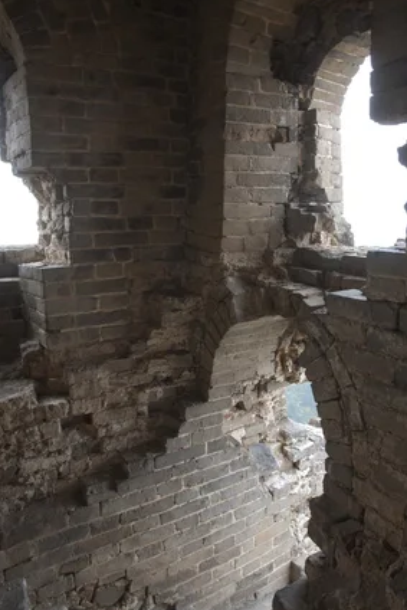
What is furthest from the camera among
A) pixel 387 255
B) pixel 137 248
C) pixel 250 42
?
pixel 137 248

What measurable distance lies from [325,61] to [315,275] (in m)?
1.80

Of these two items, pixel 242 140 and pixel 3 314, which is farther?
pixel 3 314

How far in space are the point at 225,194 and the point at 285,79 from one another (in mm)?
1094

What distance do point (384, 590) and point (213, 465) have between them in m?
2.22

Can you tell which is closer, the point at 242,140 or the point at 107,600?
the point at 242,140

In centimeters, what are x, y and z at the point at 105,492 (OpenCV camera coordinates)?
(-81, 156, 423)

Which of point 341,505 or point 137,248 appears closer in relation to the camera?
point 341,505

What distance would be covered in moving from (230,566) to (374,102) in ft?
14.5

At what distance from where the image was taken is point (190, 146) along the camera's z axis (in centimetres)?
417

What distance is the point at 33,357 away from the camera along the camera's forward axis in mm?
4170

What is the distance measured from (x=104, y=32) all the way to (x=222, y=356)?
2.90 meters

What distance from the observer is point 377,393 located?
2.58m

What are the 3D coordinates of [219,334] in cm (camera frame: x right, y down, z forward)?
(14, 24, 412)

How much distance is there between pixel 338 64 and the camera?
3.73m

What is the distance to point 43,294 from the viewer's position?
395 cm

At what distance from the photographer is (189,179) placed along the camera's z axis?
4.23 m

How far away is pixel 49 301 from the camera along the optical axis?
3978 millimetres

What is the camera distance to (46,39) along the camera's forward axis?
3.57 metres

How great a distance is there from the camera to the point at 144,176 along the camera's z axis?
4125 mm

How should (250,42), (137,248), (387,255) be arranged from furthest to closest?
(137,248) > (250,42) > (387,255)

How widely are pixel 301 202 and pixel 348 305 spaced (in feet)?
4.91

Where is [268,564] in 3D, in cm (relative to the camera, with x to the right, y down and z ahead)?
(68, 265, 511)
